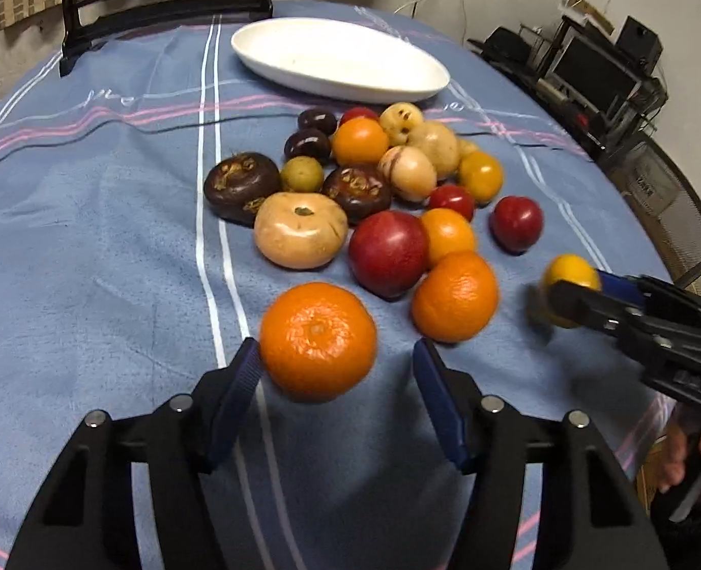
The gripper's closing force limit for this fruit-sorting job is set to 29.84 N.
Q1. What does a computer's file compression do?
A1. It encodes data more compactly so that files take up less storage space.

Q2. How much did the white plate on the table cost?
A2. I can't tell what the plate cost from a photo.

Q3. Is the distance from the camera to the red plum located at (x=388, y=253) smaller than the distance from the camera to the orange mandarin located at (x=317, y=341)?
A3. nope

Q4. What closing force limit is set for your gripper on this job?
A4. 29.84 N

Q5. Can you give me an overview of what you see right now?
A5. I see a table covered with a blue cloth, with a cluster of round, fruit-like items in orange, red, yellow and dark brown. A white plate sits behind them, and another gripper on the right is holding something yellow. Some dark equipment and a chair are in the background.

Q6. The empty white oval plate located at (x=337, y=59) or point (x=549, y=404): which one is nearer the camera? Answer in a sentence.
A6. Of the empty white oval plate located at (x=337, y=59) and point (x=549, y=404), the one in front from the camera's view is point (x=549, y=404).

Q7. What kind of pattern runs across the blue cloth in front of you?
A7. It has thin lines running across it in white, pink and a dark colour.

